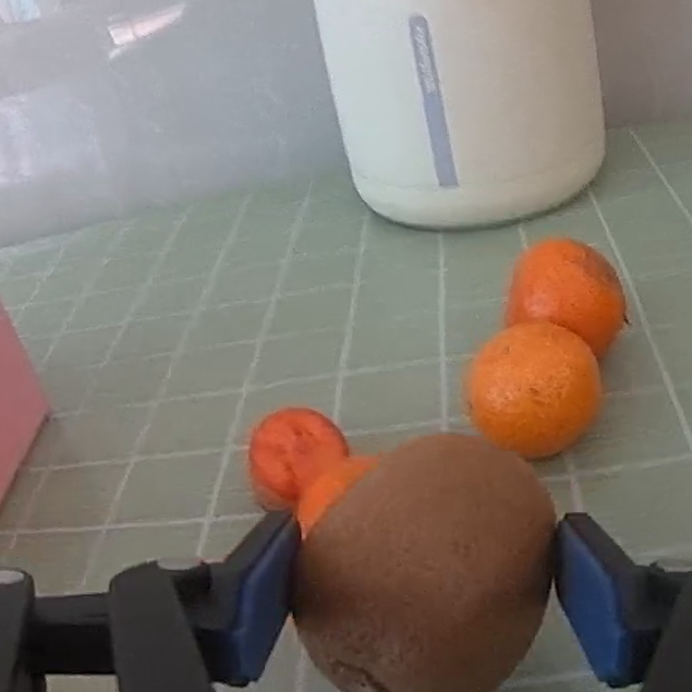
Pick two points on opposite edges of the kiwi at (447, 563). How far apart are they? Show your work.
True size: about 4.7 cm
Endpoints: (331, 680), (535, 475)
Size in the image = sqrt((535 - 331)^2 + (680 - 475)^2) = 289 px
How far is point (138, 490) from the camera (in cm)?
25.6
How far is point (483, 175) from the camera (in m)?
0.350
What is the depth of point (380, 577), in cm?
11.5
